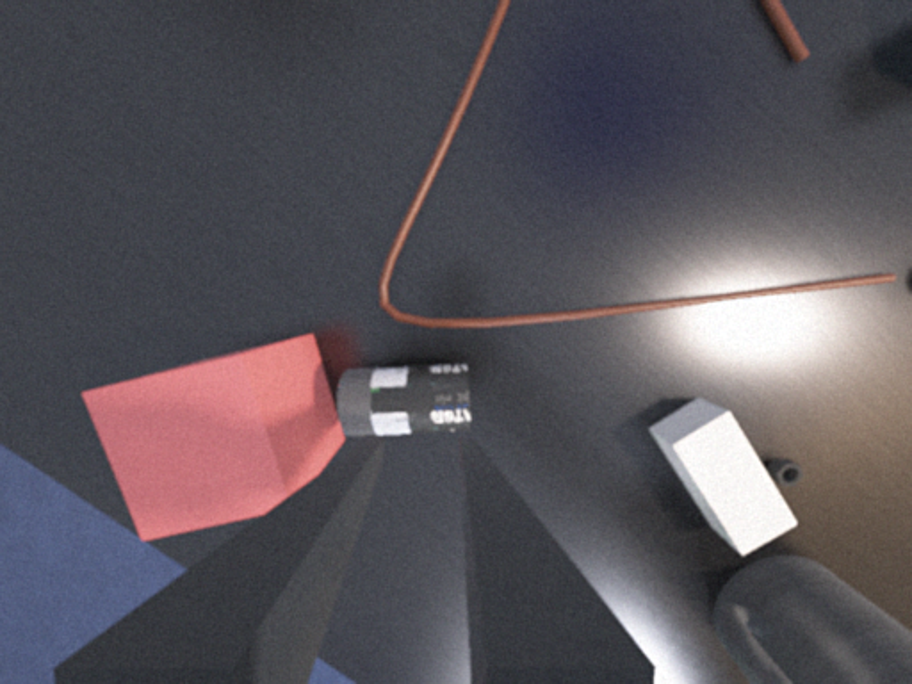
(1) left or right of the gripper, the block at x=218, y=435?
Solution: Left
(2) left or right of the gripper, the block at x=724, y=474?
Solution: Right
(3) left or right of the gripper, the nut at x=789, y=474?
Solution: Right
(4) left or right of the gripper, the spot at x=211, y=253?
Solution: Left
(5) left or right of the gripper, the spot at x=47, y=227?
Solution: Left
